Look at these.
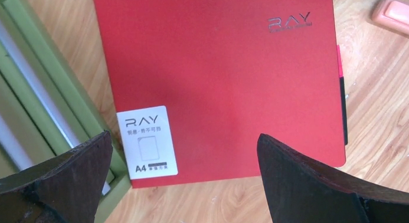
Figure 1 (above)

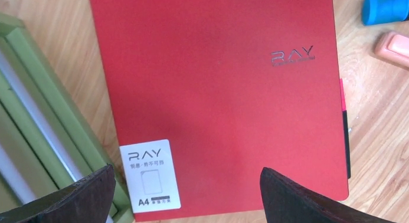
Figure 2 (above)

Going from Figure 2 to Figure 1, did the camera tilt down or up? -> down
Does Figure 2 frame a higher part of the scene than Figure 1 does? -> yes
